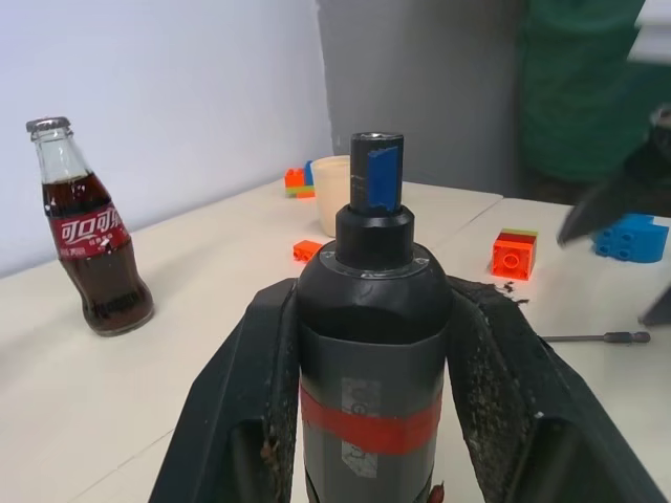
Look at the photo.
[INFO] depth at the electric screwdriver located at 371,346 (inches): 3.1
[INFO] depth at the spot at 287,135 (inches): 33.7
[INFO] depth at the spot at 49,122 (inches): 12.3
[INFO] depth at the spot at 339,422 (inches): 3.4
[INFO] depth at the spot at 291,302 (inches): 3.4
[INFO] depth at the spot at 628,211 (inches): 9.0
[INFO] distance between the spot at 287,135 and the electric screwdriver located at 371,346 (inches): 32.6
